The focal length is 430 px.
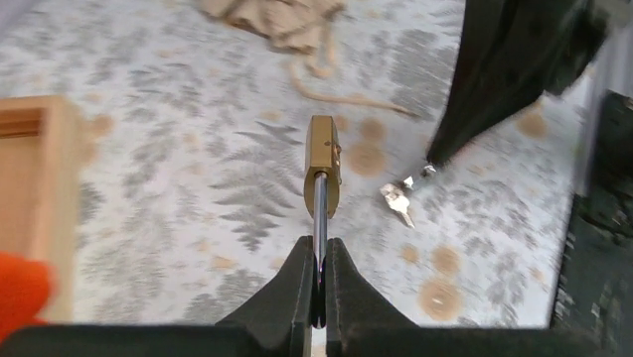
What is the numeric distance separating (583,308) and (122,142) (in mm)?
521

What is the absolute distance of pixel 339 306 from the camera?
85 millimetres

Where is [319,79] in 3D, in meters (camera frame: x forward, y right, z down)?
(0.535, 0.004, -0.122)

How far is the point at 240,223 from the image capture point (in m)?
0.444

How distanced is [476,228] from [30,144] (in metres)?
0.488

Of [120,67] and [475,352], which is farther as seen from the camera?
[120,67]

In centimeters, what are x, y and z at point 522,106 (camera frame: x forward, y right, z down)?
(26.1, 12.8, -4.5)

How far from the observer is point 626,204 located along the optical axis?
0.473 meters

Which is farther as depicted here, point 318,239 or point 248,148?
point 248,148

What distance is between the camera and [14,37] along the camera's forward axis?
53.6 cm

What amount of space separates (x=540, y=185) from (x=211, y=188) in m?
0.373

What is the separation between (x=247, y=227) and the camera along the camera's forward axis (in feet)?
1.450

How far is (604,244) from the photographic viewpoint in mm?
455

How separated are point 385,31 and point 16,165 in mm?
466

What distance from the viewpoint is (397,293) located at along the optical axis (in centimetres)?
42.0

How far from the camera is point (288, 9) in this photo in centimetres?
53.6

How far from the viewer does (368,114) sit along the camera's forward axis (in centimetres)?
51.7

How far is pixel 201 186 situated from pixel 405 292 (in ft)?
0.787

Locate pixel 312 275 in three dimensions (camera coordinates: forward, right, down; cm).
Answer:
(10.7, -0.1, 2.4)

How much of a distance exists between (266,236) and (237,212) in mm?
40

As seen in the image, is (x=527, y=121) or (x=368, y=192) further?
(x=527, y=121)

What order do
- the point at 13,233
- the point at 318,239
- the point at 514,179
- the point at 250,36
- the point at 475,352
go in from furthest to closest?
the point at 250,36 > the point at 514,179 > the point at 13,233 > the point at 318,239 > the point at 475,352

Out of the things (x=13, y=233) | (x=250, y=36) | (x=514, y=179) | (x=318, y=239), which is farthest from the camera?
(x=250, y=36)
